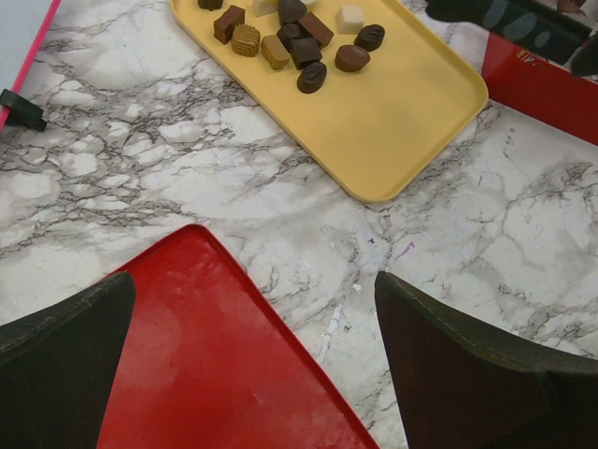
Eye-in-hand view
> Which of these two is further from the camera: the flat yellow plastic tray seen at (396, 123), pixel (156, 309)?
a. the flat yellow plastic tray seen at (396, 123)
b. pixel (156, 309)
a
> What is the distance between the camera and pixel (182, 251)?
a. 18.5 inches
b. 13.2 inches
b
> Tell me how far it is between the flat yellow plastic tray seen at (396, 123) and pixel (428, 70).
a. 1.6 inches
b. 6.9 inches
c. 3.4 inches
c
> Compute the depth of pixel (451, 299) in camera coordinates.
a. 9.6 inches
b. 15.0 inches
b
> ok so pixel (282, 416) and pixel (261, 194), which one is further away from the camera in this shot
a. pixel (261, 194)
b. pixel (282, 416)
a
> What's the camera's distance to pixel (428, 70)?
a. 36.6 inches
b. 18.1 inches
b
